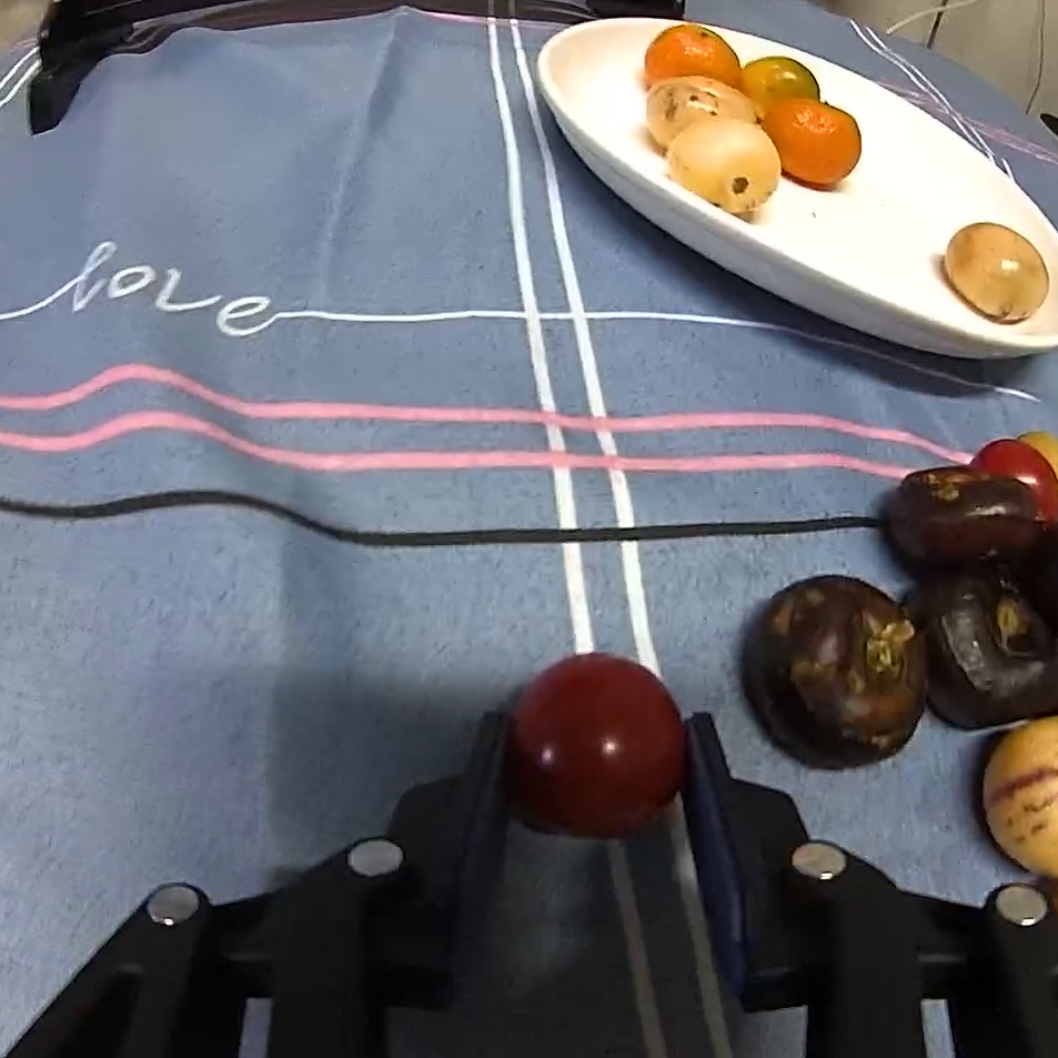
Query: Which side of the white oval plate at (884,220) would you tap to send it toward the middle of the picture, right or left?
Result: right
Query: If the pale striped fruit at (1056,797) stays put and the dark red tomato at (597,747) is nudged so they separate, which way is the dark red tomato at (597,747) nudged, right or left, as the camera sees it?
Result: left
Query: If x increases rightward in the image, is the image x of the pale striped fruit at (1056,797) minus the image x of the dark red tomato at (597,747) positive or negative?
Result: positive
